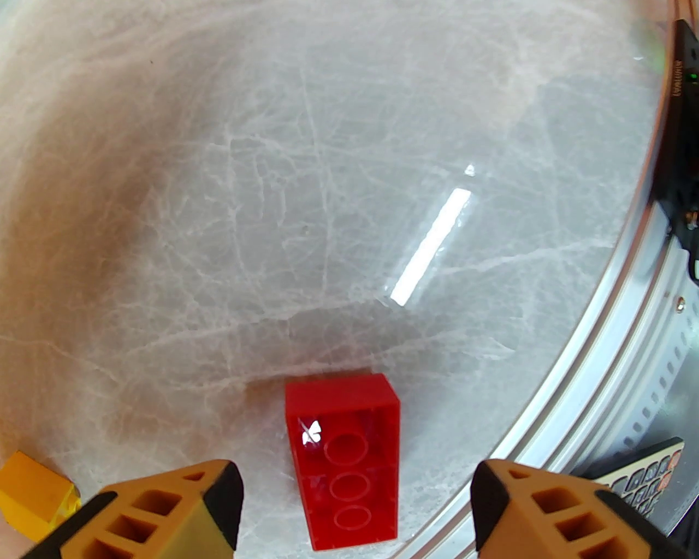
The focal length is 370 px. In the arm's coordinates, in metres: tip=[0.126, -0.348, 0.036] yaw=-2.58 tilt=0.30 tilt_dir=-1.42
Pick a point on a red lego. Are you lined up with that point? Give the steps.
Red lego: pixel (343, 423)
Spot straight below the gripper: (325, 448)
Offset right in the picture ≈ 0.005 m
Offset up in the picture ≈ 0.008 m
Picture right, in the arm's axes = (cos(yaw), sin(yaw)) = (cos(-2.58), sin(-2.58)) = (-0.846, -0.533)
Picture up, in the arm's axes = (-sin(yaw), cos(yaw)) = (0.533, -0.846)
Move = offset right * picture right + offset up * picture up = 0.005 * (-0.846, -0.533) + 0.008 * (0.533, -0.846) = (0.000, -0.009) m
Target = tip + move = (0.126, -0.348) + (0.000, -0.009) = (0.126, -0.357) m
Distance to move = sqrt(0.000^2 + (-0.009)^2) = 0.009 m
Lined up (within 0.02 m)? 0.009 < 0.02, so yes
